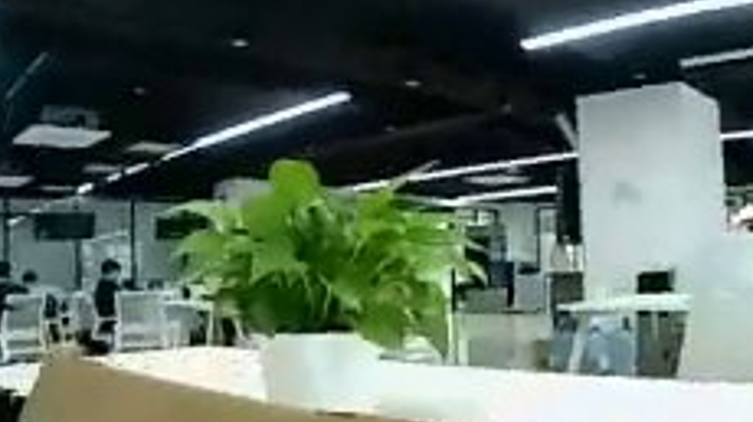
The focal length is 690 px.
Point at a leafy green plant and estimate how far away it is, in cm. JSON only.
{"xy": [296, 260], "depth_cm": 76.8}
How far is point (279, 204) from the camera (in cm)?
79.3
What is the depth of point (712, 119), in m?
5.484
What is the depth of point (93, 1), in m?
3.366
